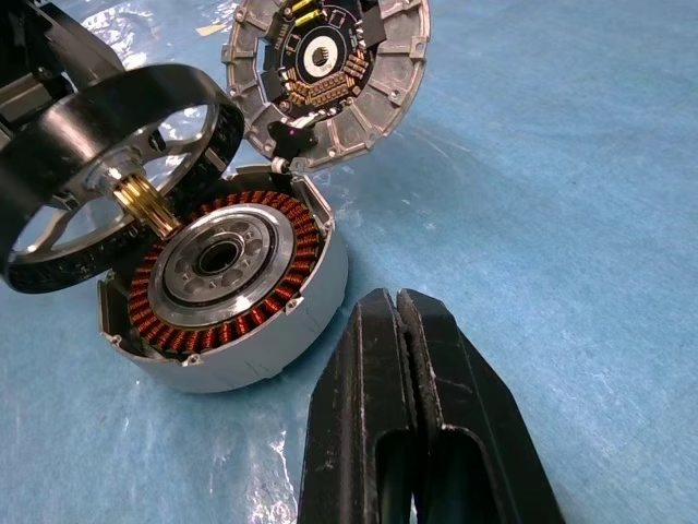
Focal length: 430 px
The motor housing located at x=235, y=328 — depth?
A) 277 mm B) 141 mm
B) 141 mm
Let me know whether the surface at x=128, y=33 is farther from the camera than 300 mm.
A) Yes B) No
A) Yes
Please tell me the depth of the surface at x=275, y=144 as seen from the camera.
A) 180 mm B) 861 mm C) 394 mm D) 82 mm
A) 180 mm
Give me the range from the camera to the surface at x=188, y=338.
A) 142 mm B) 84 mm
A) 142 mm
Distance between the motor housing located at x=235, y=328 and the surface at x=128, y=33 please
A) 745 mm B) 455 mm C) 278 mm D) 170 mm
B) 455 mm
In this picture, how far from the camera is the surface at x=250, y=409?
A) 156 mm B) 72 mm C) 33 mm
A) 156 mm
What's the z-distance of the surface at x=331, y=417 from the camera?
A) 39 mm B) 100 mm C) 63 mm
C) 63 mm
